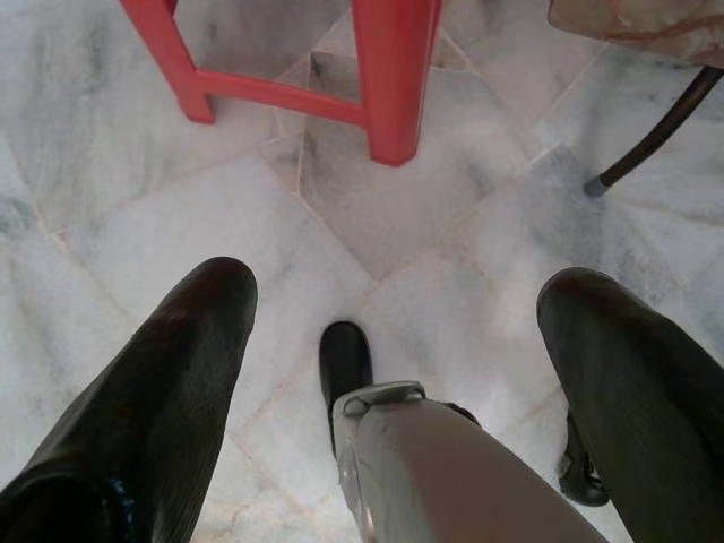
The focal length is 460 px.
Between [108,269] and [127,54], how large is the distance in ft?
1.024

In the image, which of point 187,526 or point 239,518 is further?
point 239,518

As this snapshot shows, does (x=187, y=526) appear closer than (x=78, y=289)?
Yes

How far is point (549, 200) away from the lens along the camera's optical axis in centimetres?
64.7

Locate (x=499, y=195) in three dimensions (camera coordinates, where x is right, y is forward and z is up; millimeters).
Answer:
(200, 647, 109)

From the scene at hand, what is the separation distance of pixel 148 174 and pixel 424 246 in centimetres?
40.3

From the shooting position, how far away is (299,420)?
2.047 feet

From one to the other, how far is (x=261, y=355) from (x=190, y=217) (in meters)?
0.218

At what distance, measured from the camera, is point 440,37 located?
2.163 ft

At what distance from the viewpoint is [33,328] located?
25.05 inches

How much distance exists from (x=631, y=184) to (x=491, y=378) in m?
0.344

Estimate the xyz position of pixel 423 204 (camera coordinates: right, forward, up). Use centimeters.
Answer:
(9.1, 64.4, 9.5)

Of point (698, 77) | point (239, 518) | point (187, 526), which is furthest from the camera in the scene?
point (239, 518)

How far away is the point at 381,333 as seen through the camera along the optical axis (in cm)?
63.2

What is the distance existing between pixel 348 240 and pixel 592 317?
0.561 m

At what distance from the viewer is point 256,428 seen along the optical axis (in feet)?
2.047

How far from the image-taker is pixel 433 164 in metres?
0.648

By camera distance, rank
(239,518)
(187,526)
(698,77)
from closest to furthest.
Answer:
1. (187,526)
2. (698,77)
3. (239,518)

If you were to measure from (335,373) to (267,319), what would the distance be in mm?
125

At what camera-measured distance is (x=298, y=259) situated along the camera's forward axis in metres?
0.639

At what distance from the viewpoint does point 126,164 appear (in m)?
0.648

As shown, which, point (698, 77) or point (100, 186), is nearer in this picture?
point (698, 77)

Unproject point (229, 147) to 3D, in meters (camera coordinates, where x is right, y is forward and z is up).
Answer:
(-0.184, 0.647, 0.176)
